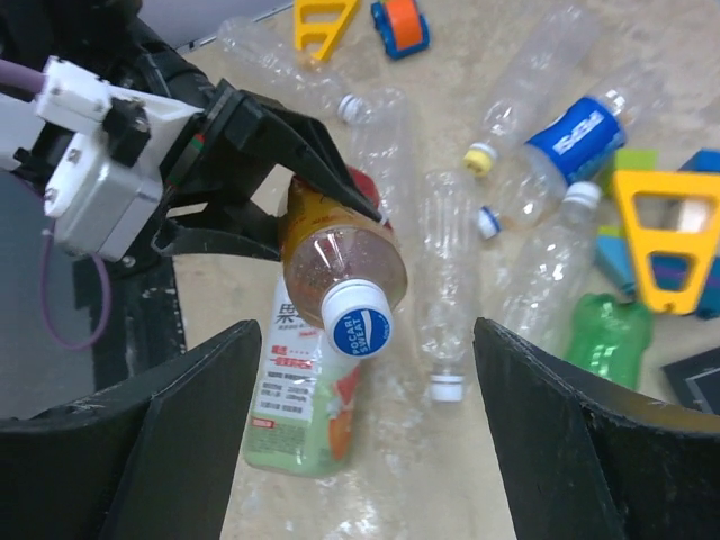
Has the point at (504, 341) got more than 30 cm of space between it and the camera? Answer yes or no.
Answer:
No
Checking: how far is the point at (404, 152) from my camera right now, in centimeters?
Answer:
I'd say 47.3 cm.
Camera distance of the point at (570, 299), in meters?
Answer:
The depth is 0.381 m.
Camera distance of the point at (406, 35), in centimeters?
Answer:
The camera is 52.6 cm from the point at (406, 35).
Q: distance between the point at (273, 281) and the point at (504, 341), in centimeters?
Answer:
It comes to 40.0 cm.
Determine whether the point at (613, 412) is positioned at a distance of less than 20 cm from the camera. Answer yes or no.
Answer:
Yes
